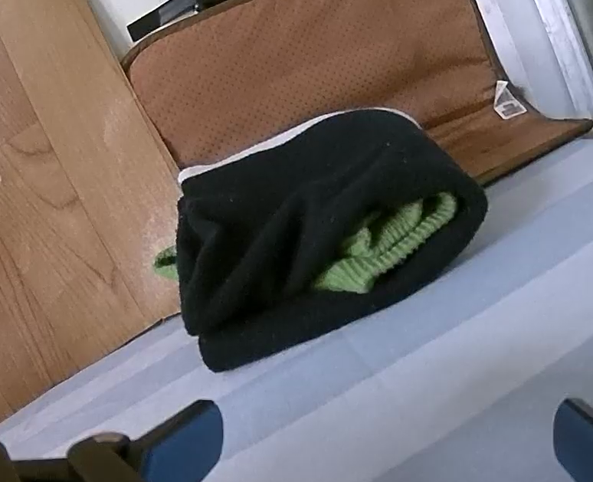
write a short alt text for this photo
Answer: a black fabric bundle with green knit peeking out, resting on a striped sheet.
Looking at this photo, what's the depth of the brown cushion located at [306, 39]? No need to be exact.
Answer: Approx. 50 cm
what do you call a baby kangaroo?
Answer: a joey
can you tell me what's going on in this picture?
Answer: a folded black cloth with something green and ribbed tucked inside sits on a pale striped surface, next to a brown padded mat and a wooden panel, with dark gripper tips at the bottom edge.
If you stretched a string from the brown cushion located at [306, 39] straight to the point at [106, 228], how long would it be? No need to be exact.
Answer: Approx. 24 cm
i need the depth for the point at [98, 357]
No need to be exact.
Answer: Approx. 47 cm
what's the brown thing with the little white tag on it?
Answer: it looks like a padded brown mat or cushion with a dotted texture.
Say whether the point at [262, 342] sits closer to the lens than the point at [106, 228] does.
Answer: Yes
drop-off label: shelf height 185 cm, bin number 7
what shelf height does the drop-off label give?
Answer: the label gives a shelf height of 185 cm.
